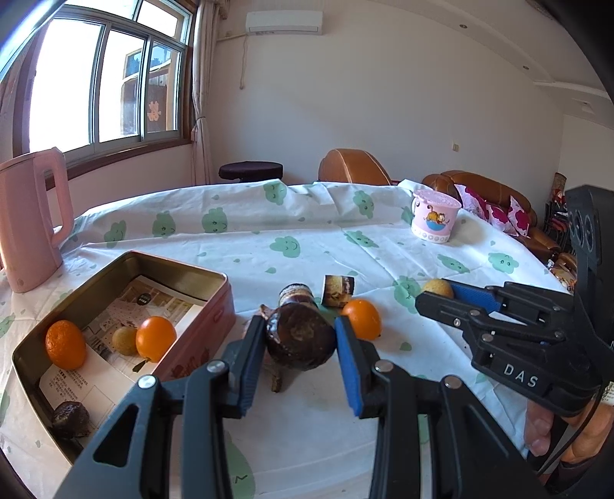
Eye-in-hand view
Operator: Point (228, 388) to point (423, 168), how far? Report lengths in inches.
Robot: 114.3 inches.
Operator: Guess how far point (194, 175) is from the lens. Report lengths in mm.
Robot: 2099 millimetres.
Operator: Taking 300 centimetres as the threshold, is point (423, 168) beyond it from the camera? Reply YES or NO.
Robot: NO.
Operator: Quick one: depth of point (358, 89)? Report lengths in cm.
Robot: 190.2 centimetres.
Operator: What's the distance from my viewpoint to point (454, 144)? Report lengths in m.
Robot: 2.094 metres.
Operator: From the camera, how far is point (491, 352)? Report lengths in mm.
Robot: 79 millimetres.
